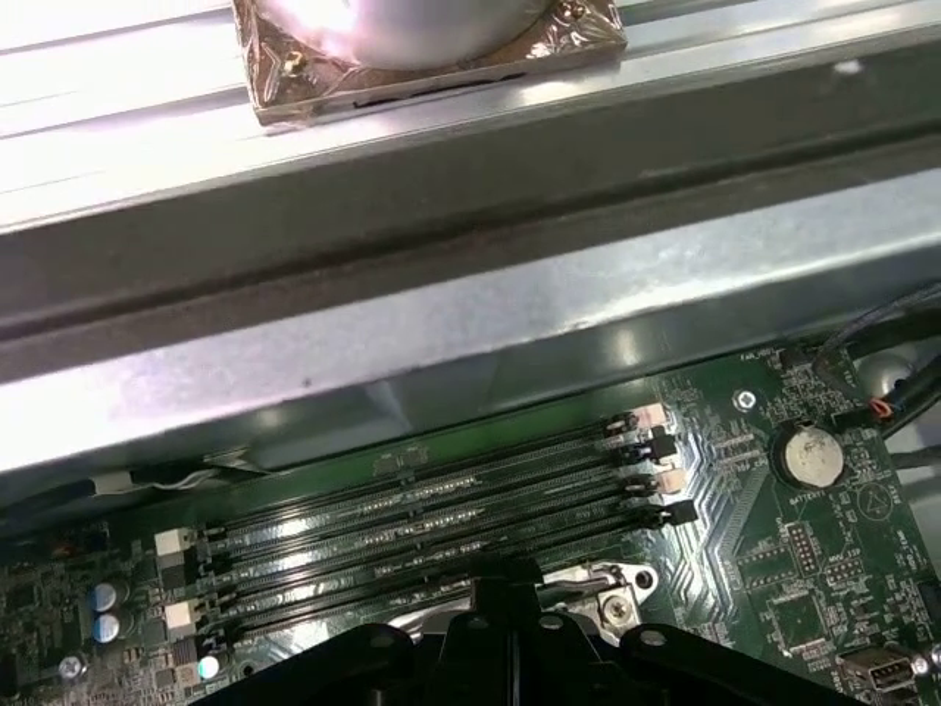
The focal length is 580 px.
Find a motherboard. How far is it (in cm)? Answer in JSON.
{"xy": [713, 474], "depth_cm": 19.7}
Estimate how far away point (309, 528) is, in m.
0.19
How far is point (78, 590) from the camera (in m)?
0.18
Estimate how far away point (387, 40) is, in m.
0.23
